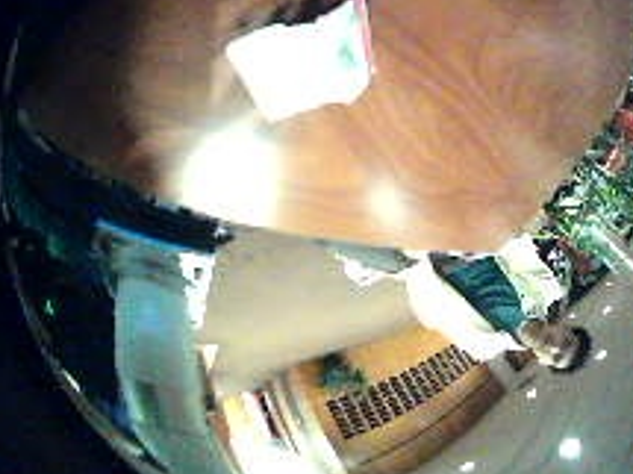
Prompt: Where along the depth axis is the point at (472, 184), counting from the camera?
A. 60.3 cm B. 7.8 cm C. 30.5 cm D. 15.4 cm
Response: D

Prompt: Length of the straight line joining the point at (369, 278) and the point at (516, 16)?
A. 261.8 cm B. 151.3 cm
Response: B

Prompt: Tell me the distance from the camera to the point at (231, 92).
A. 16.1 cm B. 3.5 cm C. 7.5 cm D. 34.6 cm
Response: C

Prompt: So how much further back is the point at (369, 278) than the point at (304, 78), then?
A. 142.5 cm B. 439.8 cm C. 302.1 cm D. 207.5 cm
Response: A

Prompt: What's the camera depth reading for the point at (245, 92)?
A. 7.6 cm B. 4.0 cm
Response: A

